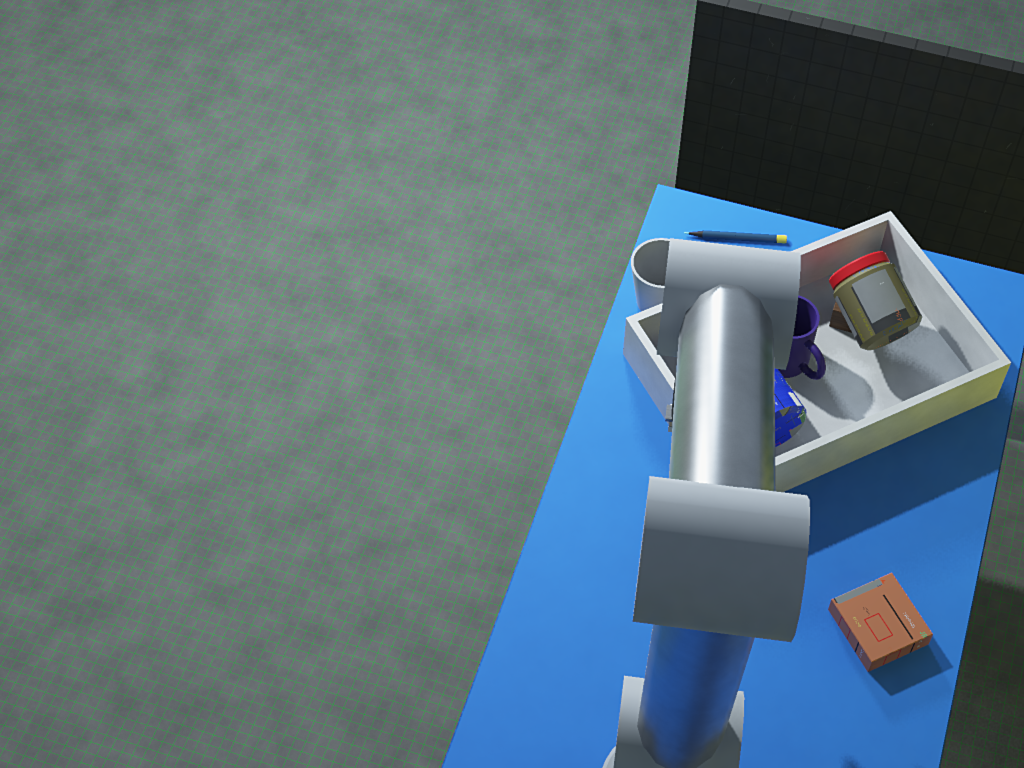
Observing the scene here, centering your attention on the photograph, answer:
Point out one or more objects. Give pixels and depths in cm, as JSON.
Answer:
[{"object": "jar", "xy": [875, 301], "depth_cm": 206.2}]

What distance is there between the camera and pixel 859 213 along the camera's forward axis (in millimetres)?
2507

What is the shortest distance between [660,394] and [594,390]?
0.089 metres

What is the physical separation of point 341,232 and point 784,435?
1.239m

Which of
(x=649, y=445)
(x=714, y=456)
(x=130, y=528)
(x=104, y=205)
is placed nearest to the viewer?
(x=714, y=456)

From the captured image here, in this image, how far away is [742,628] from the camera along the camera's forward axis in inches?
49.29

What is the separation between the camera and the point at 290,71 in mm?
3291

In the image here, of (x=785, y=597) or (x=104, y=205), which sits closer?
(x=785, y=597)

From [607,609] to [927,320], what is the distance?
57.9 cm

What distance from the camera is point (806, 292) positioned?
2205 millimetres

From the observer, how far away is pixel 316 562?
2698mm

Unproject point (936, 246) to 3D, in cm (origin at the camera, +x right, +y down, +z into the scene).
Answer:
(61.7, -20.0, 251.0)

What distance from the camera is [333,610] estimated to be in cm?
265.1

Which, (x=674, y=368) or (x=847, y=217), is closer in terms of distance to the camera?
(x=674, y=368)

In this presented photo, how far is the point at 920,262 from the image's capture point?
2.145 meters

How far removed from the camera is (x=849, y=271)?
6.823ft

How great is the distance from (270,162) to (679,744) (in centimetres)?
185.4

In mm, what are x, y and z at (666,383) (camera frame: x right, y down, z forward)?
(183, -1, 2047)
